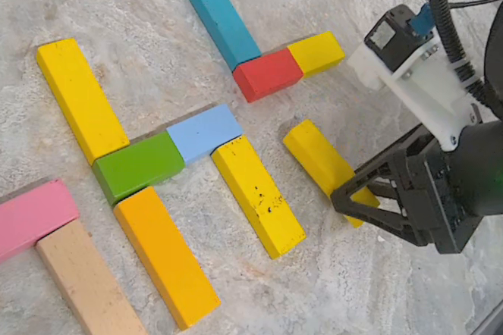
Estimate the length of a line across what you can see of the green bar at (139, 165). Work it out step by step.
Actual size ≈ 6.0 cm
Endpoints: (101, 184), (176, 147)
Size in the image = √((176 − 101)² + (184 − 147)²) = 84 px
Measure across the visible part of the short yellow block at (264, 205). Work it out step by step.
Actual size ≈ 8.9 cm
Endpoints: (227, 143), (290, 249)
Size in the image = √((290 − 227)² + (249 − 143)²) = 123 px
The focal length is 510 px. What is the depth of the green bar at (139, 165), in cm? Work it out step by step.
Depth = focal length × actual size ÷ size in the image = 510 × 6.0 ÷ 84 = 36.4 cm
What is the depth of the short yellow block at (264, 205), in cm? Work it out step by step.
Depth = focal length × actual size ÷ size in the image = 510 × 8.9 ÷ 123 = 36.9 cm
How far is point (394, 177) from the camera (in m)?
0.351
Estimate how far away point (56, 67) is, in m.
0.367
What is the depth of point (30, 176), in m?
0.335
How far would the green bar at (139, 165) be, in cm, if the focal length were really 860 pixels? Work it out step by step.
Depth = focal length × actual size ÷ size in the image = 860 × 6.0 ÷ 84 = 61.4 cm
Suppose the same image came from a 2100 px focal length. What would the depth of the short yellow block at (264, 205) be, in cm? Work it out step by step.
Depth = focal length × actual size ÷ size in the image = 2100 × 8.9 ÷ 123 = 152.0 cm
